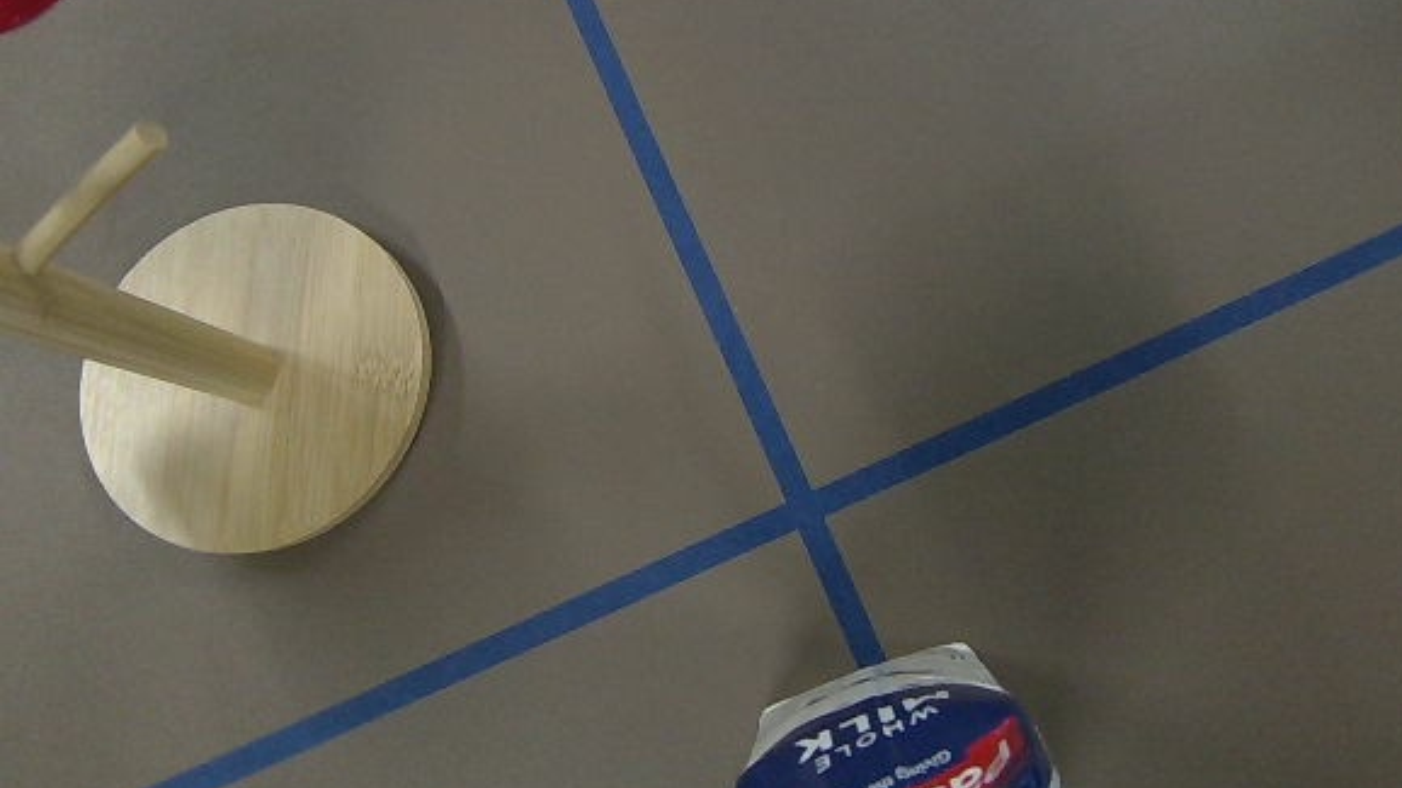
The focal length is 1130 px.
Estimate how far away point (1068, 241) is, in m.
0.41
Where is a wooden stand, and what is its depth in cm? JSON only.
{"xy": [255, 379], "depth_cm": 39.4}
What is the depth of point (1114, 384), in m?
0.40
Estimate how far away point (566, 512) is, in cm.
39.9
